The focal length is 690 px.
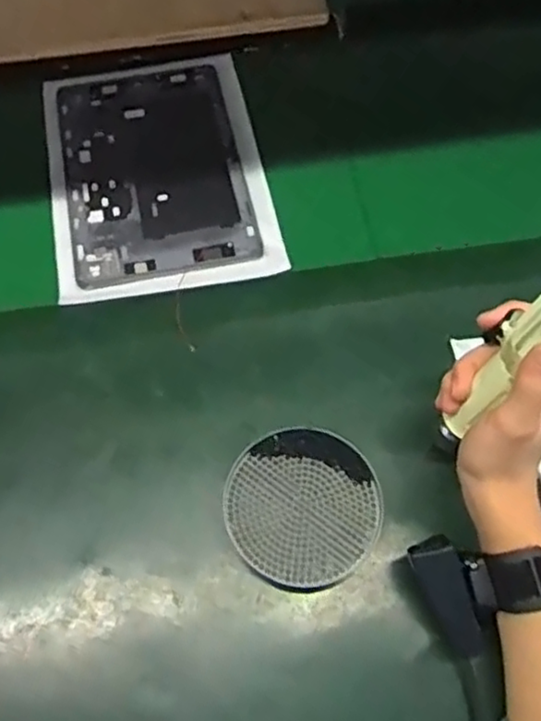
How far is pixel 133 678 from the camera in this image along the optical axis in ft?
1.52

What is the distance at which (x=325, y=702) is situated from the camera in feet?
1.52

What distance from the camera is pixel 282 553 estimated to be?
499mm

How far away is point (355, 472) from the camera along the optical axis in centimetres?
51.7

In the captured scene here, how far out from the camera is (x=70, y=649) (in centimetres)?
47.1

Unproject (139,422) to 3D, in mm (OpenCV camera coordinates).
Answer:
(-103, 49, 538)

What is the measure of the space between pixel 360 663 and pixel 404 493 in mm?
125

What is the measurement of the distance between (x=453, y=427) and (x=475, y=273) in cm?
18.1

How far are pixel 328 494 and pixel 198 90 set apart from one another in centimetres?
44.0

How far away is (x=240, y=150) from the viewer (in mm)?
666

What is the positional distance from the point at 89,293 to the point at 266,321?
157 mm

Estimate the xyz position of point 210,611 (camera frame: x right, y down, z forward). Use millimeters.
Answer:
(-42, 175, 481)

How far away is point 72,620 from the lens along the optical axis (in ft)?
1.57

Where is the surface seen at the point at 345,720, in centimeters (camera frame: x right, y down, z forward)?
(4.9, 23.7, 45.9)

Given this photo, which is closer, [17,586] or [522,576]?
[522,576]

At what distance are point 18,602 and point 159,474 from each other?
0.13m

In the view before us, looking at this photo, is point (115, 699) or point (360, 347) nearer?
point (115, 699)

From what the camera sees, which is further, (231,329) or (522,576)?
(231,329)

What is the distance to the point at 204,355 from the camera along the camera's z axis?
0.56 m

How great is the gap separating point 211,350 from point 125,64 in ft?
1.21

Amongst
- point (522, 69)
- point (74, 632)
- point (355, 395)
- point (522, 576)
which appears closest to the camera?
point (522, 576)

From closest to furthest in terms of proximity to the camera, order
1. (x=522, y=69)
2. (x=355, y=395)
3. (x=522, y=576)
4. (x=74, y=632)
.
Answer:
(x=522, y=576)
(x=74, y=632)
(x=355, y=395)
(x=522, y=69)

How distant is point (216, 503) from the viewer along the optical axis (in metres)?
0.51
